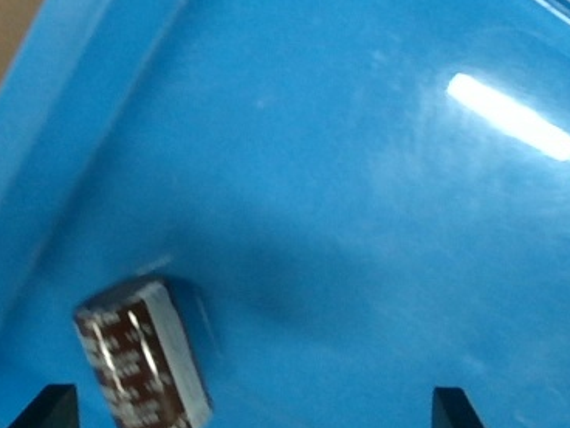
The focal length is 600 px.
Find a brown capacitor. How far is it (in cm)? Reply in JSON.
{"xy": [141, 365], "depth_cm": 17.1}
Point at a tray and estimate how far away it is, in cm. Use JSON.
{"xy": [73, 45], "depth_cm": 15.1}
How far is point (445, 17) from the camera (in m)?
0.18
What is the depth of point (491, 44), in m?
0.18
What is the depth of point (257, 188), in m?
0.19
